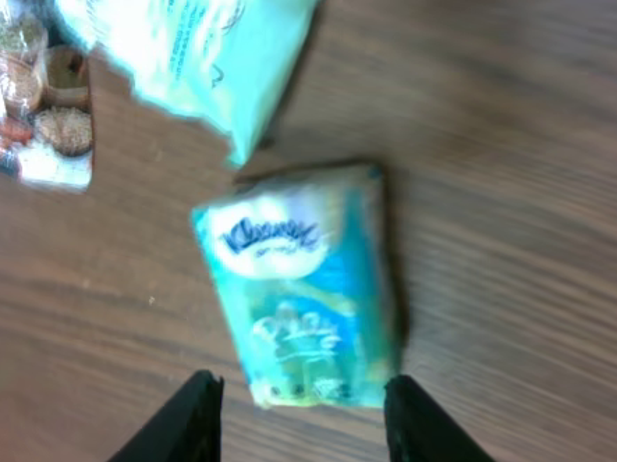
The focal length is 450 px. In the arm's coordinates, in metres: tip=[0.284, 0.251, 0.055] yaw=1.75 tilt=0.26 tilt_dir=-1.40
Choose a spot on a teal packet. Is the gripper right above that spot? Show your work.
Teal packet: pixel (287, 234)
Spot straight below the gripper: (350, 305)
Offset right in the picture ≈ -0.018 m
Offset up in the picture ≈ 0.019 m
Picture right, in the arm's axes = (cos(yaw), sin(yaw)) = (cos(1.75), sin(1.75)) = (-0.178, 0.984)
Picture up, in the arm's axes = (-sin(yaw), cos(yaw)) = (-0.984, -0.178)
Move = offset right × picture right + offset up × picture up = -0.018 × (-0.178, 0.984) + 0.019 × (-0.984, -0.178) = (-0.015, -0.021) m
Goal = tip + move = (0.284, 0.251) + (-0.015, -0.021) = (0.269, 0.230) m
Length of the move = √((-0.015)² + (-0.021)²) = 0.026 m
Lined up (within 0.02 m)? 0.026 ≥ 0.02, so no
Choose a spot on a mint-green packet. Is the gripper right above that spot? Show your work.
Mint-green packet: pixel (204, 39)
Spot straight below the gripper: (350, 305)
Offset right in the picture ≈ -0.041 m
Offset up in the picture ≈ 0.067 m
Picture right, in the arm's axes = (cos(yaw), sin(yaw)) = (cos(1.75), sin(1.75)) = (-0.178, 0.984)
Picture up, in the arm's axes = (-sin(yaw), cos(yaw)) = (-0.984, -0.178)
Move = offset right × picture right + offset up × picture up = -0.041 × (-0.178, 0.984) + 0.067 × (-0.984, -0.178) = (-0.059, -0.052) m
Goal = tip + move = (0.284, 0.251) + (-0.059, -0.052) = (0.225, 0.199) m
Length of the move = √((-0.059)² + (-0.052)²) = 0.079 m
Lined up (within 0.02 m)? 0.079 ≥ 0.02, so no
